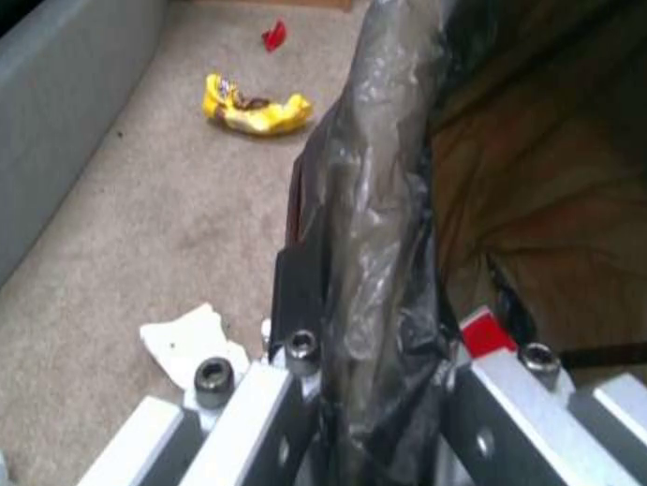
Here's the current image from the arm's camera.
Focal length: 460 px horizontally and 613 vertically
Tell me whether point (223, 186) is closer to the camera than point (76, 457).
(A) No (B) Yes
A
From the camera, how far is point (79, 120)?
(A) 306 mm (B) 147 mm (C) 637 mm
C
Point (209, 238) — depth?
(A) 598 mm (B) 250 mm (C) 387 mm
A
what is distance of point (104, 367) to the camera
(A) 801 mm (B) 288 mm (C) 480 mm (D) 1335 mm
C
